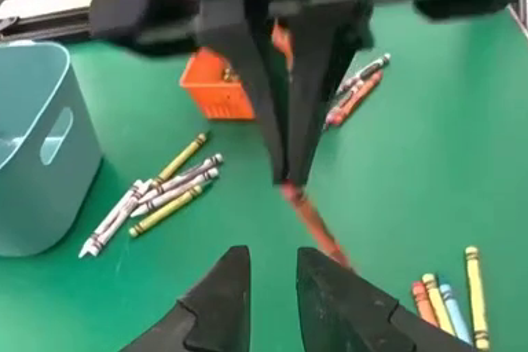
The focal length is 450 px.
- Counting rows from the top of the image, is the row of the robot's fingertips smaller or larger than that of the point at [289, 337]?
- The row number is smaller for the robot's fingertips.
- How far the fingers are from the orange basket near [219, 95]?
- The orange basket near [219, 95] lies roughly 361 millimetres from the fingertips.
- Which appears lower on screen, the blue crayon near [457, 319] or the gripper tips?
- In the picture, the blue crayon near [457, 319] appears lower than the gripper tips.
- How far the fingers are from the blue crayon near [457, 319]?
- The blue crayon near [457, 319] lies roughly 251 millimetres from the fingertips.
